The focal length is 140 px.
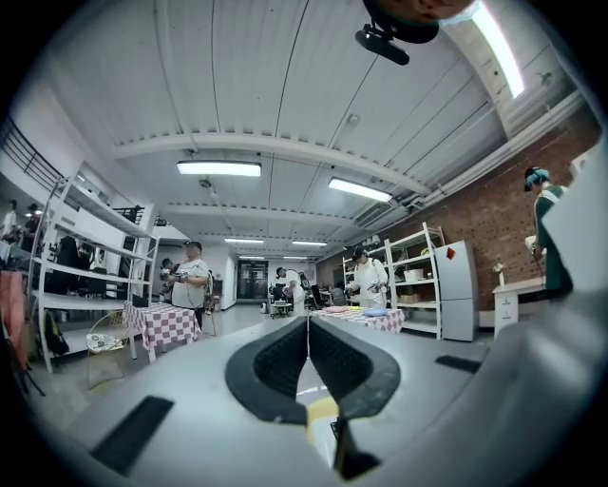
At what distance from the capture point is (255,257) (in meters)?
5.106

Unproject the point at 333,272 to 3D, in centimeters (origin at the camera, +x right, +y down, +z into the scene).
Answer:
(101.9, 100.9, 532.1)

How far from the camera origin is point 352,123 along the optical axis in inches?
53.78

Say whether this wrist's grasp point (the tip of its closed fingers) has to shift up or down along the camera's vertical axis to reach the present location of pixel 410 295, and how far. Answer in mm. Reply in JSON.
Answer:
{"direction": "down", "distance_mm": 912}

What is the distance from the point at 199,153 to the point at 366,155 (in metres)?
2.491

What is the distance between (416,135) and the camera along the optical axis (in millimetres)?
1384

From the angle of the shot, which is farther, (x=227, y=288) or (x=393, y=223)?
(x=227, y=288)

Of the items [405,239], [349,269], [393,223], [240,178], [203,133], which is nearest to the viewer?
[203,133]

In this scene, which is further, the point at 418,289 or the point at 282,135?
the point at 418,289

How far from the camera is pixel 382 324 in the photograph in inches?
40.08

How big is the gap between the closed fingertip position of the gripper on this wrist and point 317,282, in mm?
5862

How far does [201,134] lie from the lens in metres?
1.297

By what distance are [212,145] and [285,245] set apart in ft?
13.080

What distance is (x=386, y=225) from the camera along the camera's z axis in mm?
3824

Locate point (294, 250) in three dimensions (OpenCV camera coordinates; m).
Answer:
(-0.475, 0.173, 5.210)

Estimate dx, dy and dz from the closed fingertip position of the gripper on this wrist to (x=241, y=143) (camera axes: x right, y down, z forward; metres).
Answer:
(-0.797, -1.299, 1.319)

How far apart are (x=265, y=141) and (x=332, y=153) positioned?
0.908 meters

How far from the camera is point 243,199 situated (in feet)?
9.522

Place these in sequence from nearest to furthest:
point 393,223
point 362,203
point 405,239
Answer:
1. point 405,239
2. point 362,203
3. point 393,223

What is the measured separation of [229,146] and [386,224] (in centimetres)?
400.9

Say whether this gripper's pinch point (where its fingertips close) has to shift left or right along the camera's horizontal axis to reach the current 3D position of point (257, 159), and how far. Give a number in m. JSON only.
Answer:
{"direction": "left", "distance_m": 0.747}

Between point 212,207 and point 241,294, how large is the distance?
3356 mm

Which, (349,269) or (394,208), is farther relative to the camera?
(349,269)

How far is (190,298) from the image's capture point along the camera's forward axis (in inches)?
56.19

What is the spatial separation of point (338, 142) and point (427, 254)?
2.306 m

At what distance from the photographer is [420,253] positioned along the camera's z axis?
110.15 inches

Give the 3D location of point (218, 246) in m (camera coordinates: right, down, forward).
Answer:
(-3.374, 0.034, 4.930)
